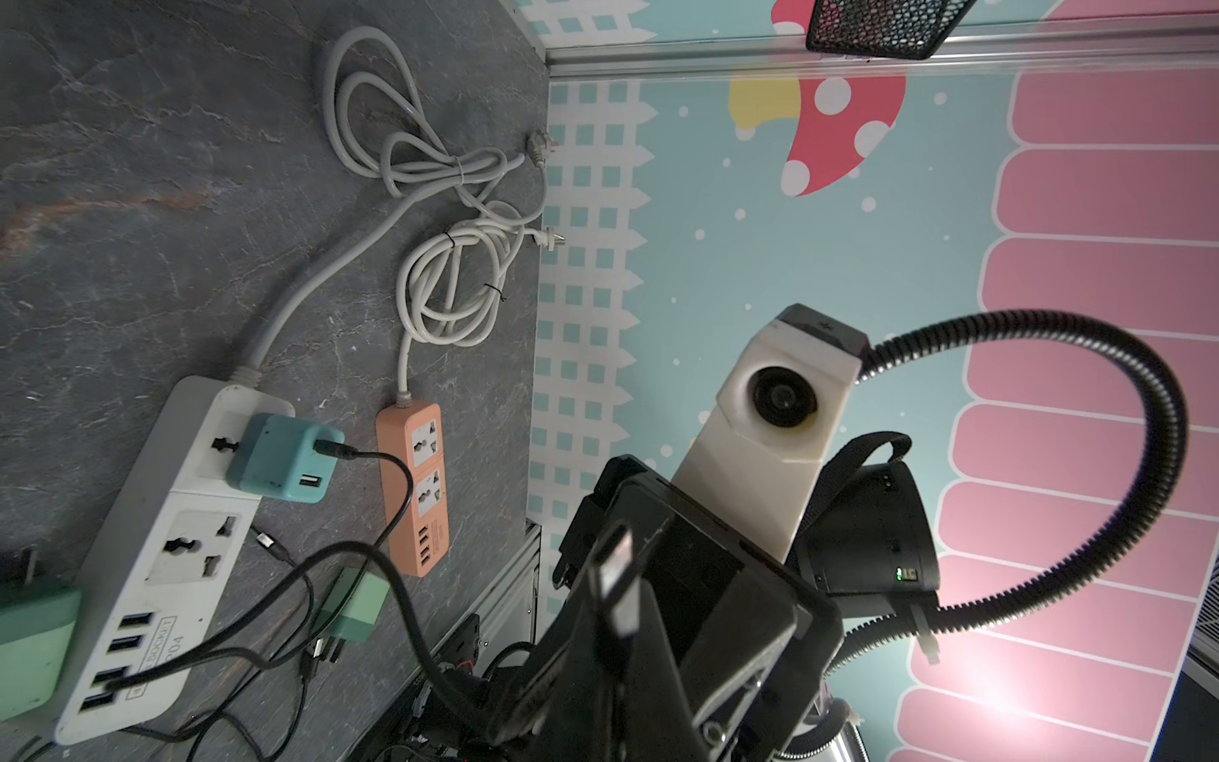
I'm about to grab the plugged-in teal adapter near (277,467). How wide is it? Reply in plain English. The plugged-in teal adapter near (277,467) measures 53mm across.
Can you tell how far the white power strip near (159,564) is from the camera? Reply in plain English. The camera sees the white power strip near (159,564) at a depth of 209mm.
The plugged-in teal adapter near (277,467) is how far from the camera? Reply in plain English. The camera sees the plugged-in teal adapter near (277,467) at a depth of 227mm.
